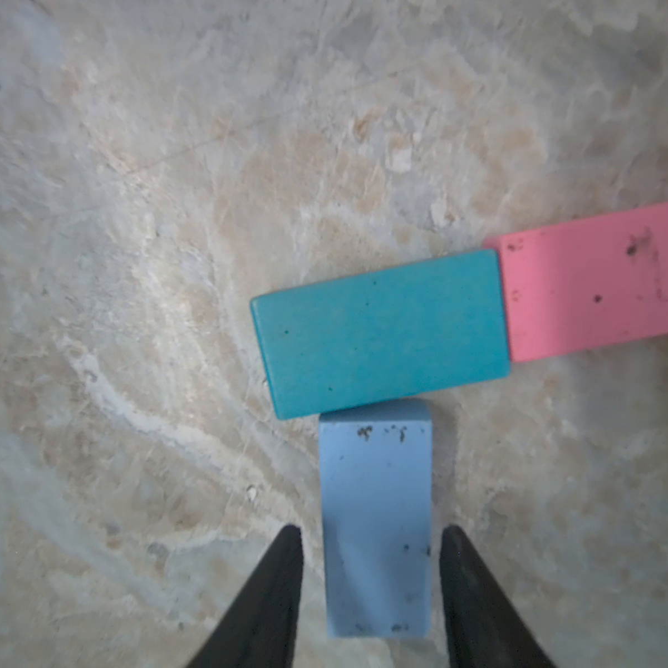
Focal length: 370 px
Query: Tell me how much farther the gripper must advance to line up with the light blue block seen at (376, 520).
Result: 0.2in.
Query: Report the horizontal and vertical correction that brings the gripper in line with the light blue block seen at (376, 520).
Result: 0.0in left / 0.1in up.
Query: Along the approach direction, how far must the gripper still advance to reach the teal block seen at (378, 333)?
A) 1.2in
B) 0.8in
Result: B
Query: wrist view, how much up or down to line the jaws with the teal block seen at (378, 333)?
A) 1.9in up
B) 1.9in down
Result: A
